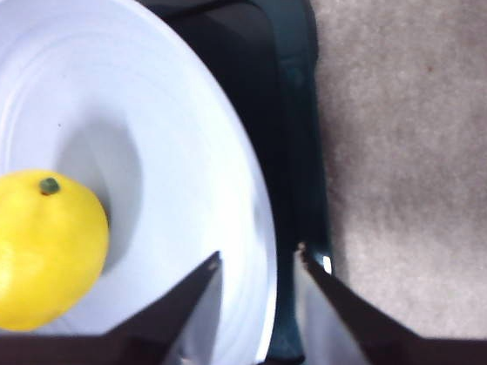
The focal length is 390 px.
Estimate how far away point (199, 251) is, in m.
0.160
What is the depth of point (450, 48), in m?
0.115
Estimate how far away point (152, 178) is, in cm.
16.3
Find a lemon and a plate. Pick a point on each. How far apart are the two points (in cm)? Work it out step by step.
Lemon: at (34, 252), depth ≈ 13.8 cm
Plate: at (148, 108), depth ≈ 15.3 cm
Gap across the image ≈ 6.4 cm
Depth gap = 15.3 − 13.8 = 1.5 cm
Total distance = √(gap across the image² + depth gap²) = √(6.4² + 1.5²) = 6.6 cm
